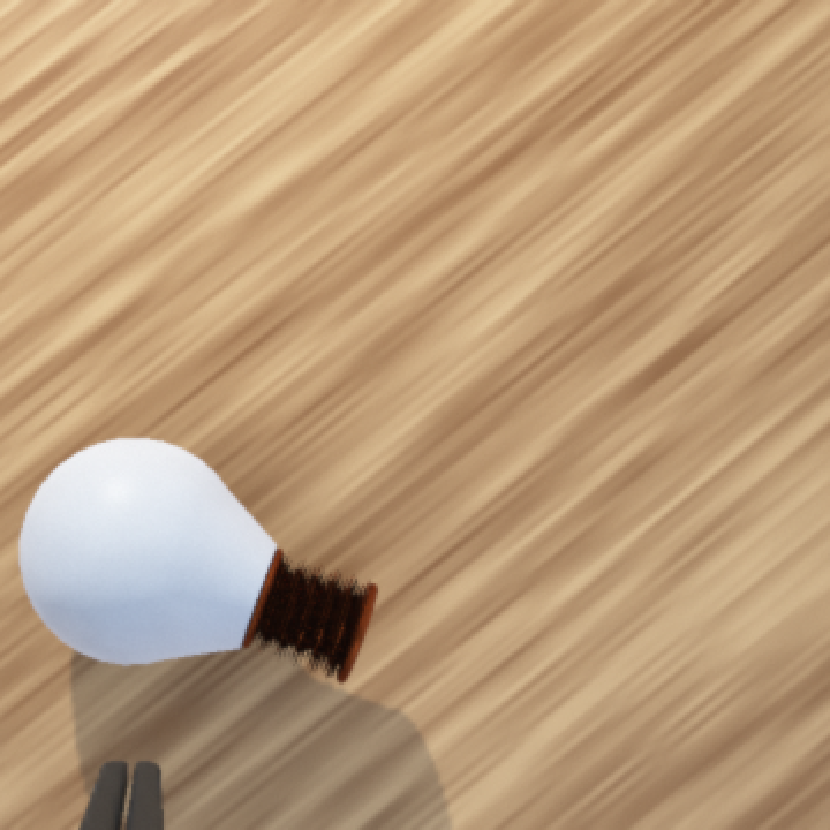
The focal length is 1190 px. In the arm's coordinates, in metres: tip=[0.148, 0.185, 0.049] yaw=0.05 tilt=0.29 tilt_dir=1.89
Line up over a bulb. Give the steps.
Bulb: pixel (174, 566)
Where the gripper would land: (210, 663)
Gap right in the picture ≈ -0.005 m
Gap up in the picture ≈ 0.027 m
Picture right, in the arm's axes = (cos(yaw), sin(yaw)) = (cos(0.05), sin(0.05)) = (0.999, 0.050)
Picture up, in the arm's axes = (-sin(yaw), cos(yaw)) = (-0.050, 0.999)
Move = gap right × picture right + gap up × picture up = -0.005 × (0.999, 0.050) + 0.027 × (-0.050, 0.999) = (-0.006, 0.027) m
Target = tip + move = (0.148, 0.185) + (-0.006, 0.027) = (0.142, 0.212) m
Distance to move = √((-0.006)² + 0.027²) = 0.028 m
Lined up before the move (within 0.02 m)? 0.028 ≥ 0.02, so no
